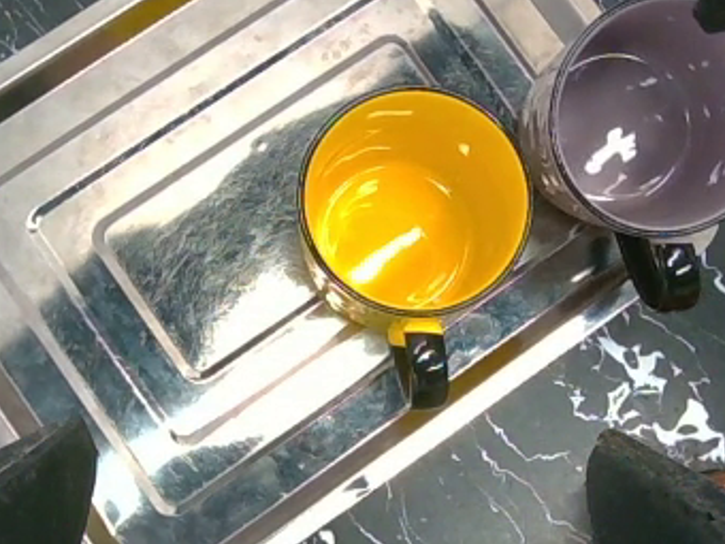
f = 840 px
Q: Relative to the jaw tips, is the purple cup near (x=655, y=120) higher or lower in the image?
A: In the image, the purple cup near (x=655, y=120) appears higher than the jaw tips.
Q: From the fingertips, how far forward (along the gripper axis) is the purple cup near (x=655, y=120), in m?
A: Approx. 0.224 meters.
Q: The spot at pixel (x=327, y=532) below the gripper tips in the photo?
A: Yes.
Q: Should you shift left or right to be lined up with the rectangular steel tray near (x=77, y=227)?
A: The rectangular steel tray near (x=77, y=227)? left.
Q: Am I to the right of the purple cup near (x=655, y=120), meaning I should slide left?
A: no
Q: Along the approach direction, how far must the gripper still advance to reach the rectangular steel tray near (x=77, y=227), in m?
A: 0.208 meters ahead.
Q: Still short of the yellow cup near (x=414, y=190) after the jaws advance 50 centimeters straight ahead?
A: no
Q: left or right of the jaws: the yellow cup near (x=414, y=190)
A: Pretty sure it's right.
